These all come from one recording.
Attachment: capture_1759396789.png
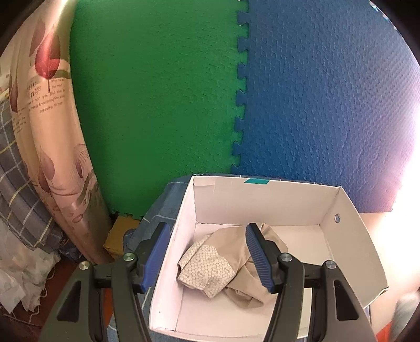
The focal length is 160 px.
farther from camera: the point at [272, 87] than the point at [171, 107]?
no
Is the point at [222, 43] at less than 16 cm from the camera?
no
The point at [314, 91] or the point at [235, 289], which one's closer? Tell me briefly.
The point at [235, 289], by the look of it.
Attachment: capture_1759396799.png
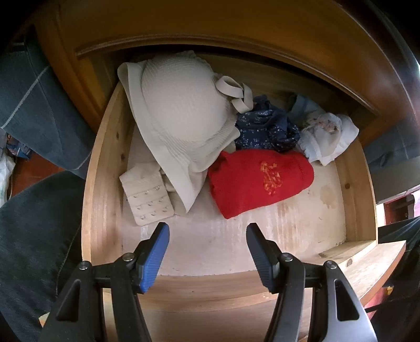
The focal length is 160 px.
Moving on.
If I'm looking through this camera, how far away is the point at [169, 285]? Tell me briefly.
12.2 cm from the camera.
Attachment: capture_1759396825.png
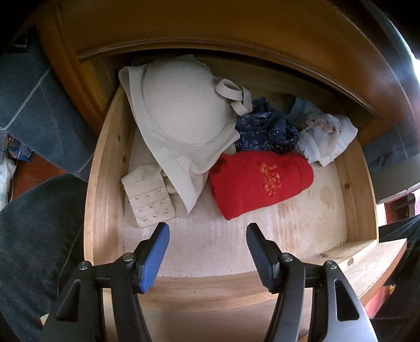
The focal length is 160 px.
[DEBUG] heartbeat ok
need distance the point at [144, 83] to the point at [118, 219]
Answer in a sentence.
That's roughly 13.7 cm.
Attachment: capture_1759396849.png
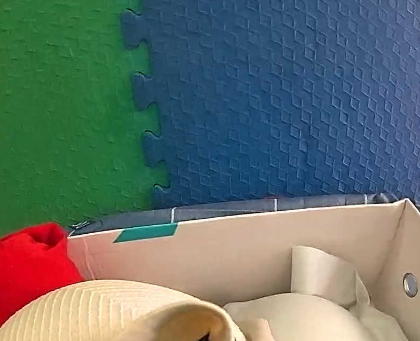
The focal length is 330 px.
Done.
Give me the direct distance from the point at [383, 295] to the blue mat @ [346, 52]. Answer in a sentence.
I'd say 26.2 cm.
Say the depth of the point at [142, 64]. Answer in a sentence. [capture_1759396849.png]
The camera is 34.2 cm from the point at [142, 64].
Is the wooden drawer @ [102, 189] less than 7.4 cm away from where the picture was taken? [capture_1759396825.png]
no
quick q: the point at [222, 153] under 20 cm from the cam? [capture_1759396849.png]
no
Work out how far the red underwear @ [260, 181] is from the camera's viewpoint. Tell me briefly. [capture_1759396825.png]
14.4 cm from the camera.
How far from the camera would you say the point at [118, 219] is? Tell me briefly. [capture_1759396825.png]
Estimated at 14.1 cm.
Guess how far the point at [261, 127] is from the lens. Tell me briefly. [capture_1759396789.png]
Maybe 40.7 cm.
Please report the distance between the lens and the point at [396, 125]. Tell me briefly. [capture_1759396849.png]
38.2 cm from the camera.
